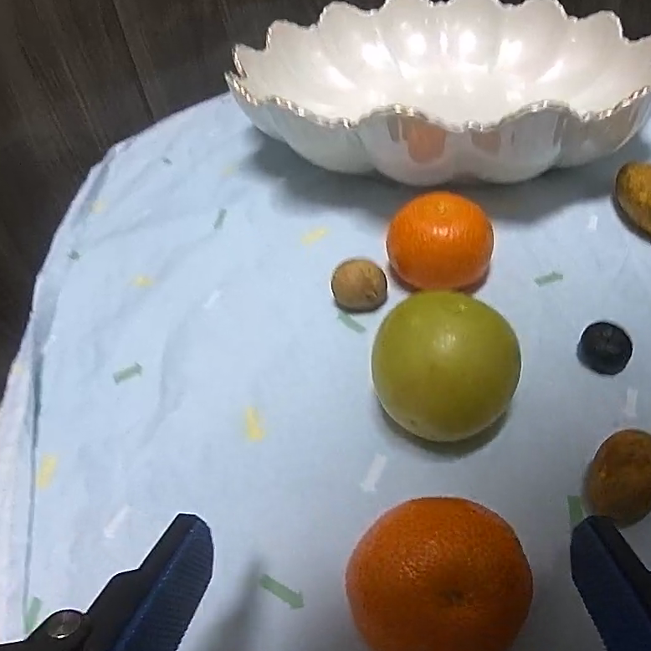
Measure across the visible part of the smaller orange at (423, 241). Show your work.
Physical span ~ 4.5 cm
Endpoints: (385, 241), (494, 242)
Span in pixels = sqrt((494 - 385)**2 + (242 - 241)**2) = 109 px
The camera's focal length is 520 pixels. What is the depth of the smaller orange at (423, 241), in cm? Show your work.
Depth = focal length * physical span / span in pixels = 520 * 4.5 / 109 = 21.5 cm
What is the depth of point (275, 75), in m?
0.30
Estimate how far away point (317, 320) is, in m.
0.21
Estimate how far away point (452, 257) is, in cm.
19.9
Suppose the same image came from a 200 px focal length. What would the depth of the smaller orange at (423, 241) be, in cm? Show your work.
Depth = focal length * physical span / span in pixels = 200 * 4.5 / 109 = 8.3 cm
